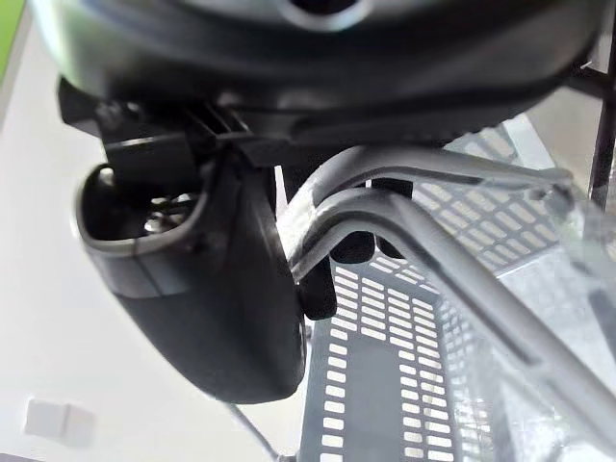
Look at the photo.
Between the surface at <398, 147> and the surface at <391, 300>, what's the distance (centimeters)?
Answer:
30.6 cm
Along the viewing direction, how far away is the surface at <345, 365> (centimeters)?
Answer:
28.2 cm
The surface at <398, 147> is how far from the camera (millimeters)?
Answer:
71 mm
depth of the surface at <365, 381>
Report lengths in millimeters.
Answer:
282 mm
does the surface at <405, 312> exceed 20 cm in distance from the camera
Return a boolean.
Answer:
true
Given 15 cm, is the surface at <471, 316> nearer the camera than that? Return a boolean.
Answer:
true
